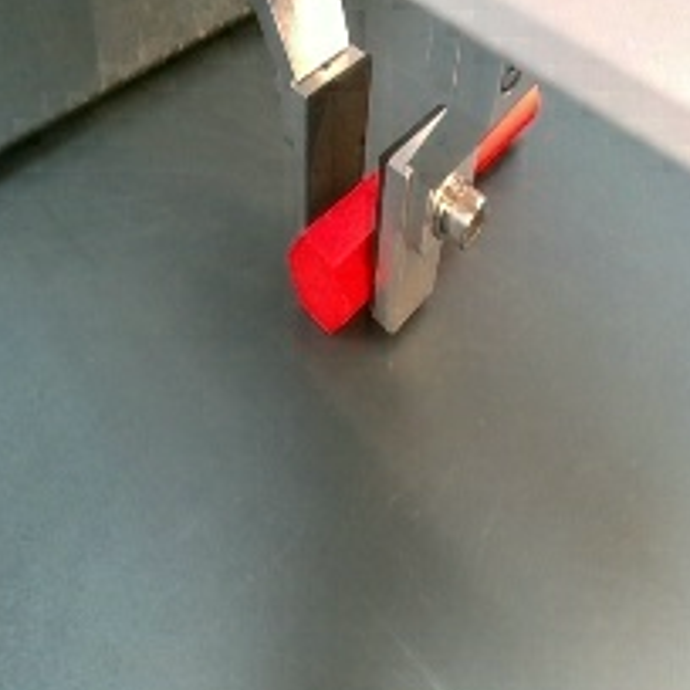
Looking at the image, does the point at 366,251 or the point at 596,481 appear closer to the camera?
the point at 596,481

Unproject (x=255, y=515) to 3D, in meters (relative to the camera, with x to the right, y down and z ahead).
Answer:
(-0.020, 0.029, 0.118)

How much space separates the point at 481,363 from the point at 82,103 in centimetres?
14.3

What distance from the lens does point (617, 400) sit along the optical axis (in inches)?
5.55

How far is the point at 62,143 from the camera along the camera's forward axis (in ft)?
0.574

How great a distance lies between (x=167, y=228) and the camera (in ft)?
0.522

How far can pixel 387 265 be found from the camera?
0.138 m

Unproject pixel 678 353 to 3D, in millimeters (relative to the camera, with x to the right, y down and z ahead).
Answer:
(93, 2, 150)

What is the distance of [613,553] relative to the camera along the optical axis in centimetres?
12.0

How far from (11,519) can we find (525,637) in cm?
11.3

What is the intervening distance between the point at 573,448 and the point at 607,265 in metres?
0.055

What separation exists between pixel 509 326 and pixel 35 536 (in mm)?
125

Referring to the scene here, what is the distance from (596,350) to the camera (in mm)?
149

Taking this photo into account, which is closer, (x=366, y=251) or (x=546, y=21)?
(x=546, y=21)

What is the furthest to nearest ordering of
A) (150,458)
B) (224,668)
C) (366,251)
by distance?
(366,251) > (150,458) > (224,668)

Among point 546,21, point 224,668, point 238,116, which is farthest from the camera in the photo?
point 238,116

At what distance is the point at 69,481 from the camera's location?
0.118 m

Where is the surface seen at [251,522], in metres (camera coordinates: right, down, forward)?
(-0.021, 0.030, 0.117)

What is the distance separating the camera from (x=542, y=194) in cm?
17.9

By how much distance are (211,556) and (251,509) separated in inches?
0.46

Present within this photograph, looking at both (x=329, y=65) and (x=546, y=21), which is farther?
(x=329, y=65)

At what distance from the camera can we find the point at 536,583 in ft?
0.379

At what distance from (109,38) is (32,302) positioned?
0.078m
